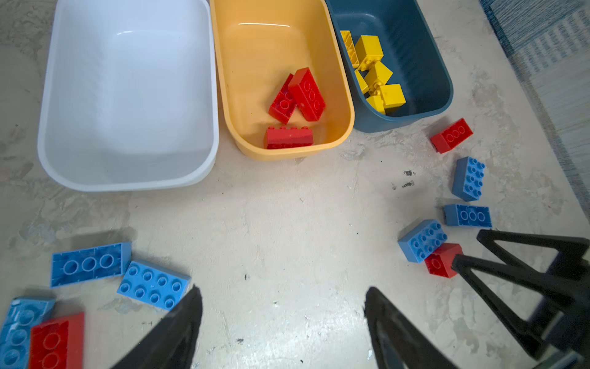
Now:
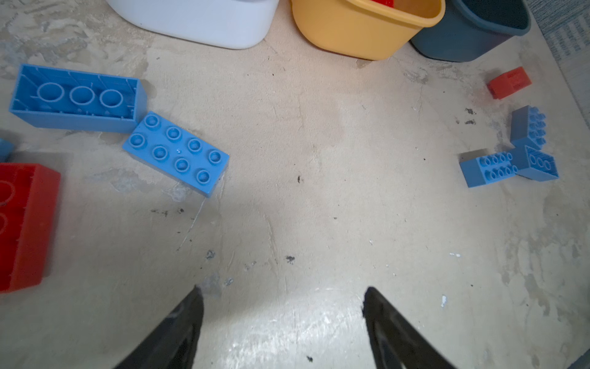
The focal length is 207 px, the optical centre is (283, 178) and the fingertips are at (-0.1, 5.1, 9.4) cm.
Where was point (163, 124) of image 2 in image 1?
[141, 269]
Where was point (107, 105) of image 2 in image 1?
[104, 267]
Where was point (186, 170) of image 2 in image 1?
[158, 301]
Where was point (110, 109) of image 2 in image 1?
[106, 269]
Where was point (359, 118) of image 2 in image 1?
[296, 211]
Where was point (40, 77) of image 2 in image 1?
[64, 259]
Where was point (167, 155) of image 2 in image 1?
[145, 293]
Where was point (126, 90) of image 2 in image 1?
[115, 251]
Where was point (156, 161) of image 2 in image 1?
[138, 298]
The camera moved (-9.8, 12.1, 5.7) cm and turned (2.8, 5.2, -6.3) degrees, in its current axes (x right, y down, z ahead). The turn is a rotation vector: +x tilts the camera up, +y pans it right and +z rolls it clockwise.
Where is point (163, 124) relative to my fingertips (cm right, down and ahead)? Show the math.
Same point in image 1: (141, 269)
Lens distortion: small, but non-square pixels can throw off triangulation
Depth by eye ≈ 15.0 cm
Right of the camera ≈ -8.7 cm
Down from the camera ≈ -3.6 cm
From the fingertips = (right, down, depth) − fingertips = (-8.7, -3.6, 15.0) − (-0.1, 5.1, 9.4) = (-8.6, -8.7, 5.6) cm
Between the fingers? no
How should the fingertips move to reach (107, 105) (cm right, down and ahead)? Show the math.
Same point in image 1: (104, 267)
Lens distortion: small, but non-square pixels can throw off triangulation
Depth by eye ≈ 14.6 cm
Right of the camera ≈ -12.5 cm
Down from the camera ≈ -4.8 cm
From the fingertips = (right, down, depth) − fingertips = (-12.5, -4.8, 14.6) − (-0.1, 5.1, 9.4) = (-12.4, -9.9, 5.2) cm
Between the fingers? no
